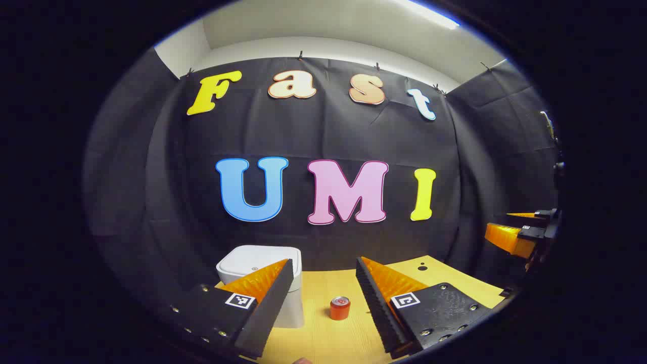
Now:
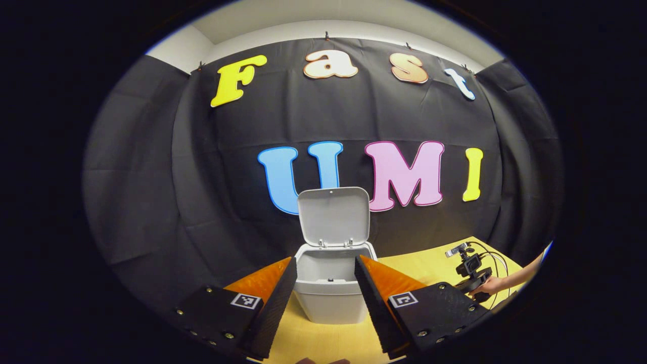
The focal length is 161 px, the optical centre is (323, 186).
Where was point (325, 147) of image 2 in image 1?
[273, 162]
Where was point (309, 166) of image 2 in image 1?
[257, 177]
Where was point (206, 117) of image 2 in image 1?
[181, 123]
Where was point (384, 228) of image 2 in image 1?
[326, 241]
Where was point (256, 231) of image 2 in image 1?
[208, 233]
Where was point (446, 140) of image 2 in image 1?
[393, 160]
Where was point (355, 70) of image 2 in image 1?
[313, 91]
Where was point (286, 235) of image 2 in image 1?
[233, 240]
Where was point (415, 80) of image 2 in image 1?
[370, 101]
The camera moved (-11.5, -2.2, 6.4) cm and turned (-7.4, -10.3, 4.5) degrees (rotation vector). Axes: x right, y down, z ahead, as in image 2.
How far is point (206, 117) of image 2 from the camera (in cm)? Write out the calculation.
In image 1: (181, 123)
Lens distortion: too large to triangulate
Estimated depth ~ 57.8 cm
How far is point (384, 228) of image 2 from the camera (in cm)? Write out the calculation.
In image 1: (326, 241)
Lens distortion: too large to triangulate
Estimated depth ~ 66.6 cm
